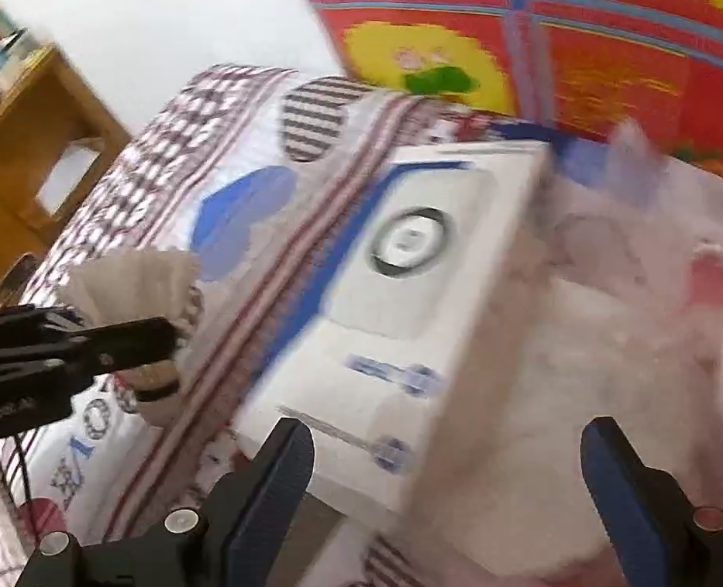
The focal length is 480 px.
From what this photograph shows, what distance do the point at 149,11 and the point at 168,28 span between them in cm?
3.7

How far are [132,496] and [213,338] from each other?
100mm

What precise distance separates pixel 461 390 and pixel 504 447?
1.30 inches

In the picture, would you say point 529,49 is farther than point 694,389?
Yes

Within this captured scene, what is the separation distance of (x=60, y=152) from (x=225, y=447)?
56.51 inches

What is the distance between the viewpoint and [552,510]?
14.1cm

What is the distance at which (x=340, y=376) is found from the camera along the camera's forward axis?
0.519 ft

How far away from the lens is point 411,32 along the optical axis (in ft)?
0.775

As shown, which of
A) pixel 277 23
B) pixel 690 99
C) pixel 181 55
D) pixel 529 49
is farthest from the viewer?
pixel 181 55

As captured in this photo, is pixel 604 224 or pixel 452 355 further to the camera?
pixel 604 224

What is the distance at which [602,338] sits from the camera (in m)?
0.151

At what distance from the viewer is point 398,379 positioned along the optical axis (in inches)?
5.76

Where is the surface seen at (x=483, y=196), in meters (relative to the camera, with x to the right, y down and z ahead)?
(0.045, -0.037, 0.172)

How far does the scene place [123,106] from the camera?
2.993ft

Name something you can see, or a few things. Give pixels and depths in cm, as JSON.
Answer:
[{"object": "box", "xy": [418, 308], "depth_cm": 15.7}]

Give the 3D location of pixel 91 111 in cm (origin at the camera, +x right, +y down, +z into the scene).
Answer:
(-73.3, -46.6, 105.3)

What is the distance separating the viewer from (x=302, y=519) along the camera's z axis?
0.184 metres

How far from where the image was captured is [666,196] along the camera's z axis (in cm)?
16.8
